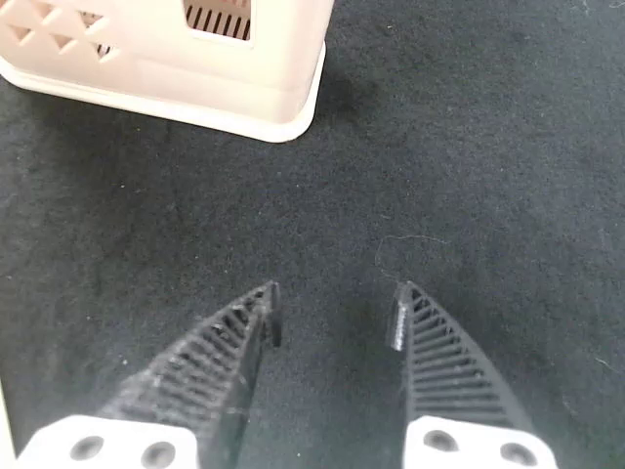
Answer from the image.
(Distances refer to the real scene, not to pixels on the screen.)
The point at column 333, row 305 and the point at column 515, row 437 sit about 0.10m from each other.
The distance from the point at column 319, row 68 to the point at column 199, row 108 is 0.06m.
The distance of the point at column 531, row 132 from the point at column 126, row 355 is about 0.21m.
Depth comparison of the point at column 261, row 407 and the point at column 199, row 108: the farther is the point at column 199, row 108.
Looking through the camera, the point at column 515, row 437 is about 0.08m away.
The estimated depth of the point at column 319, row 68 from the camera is 0.21m.
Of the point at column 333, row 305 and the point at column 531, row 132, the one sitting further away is the point at column 531, row 132.
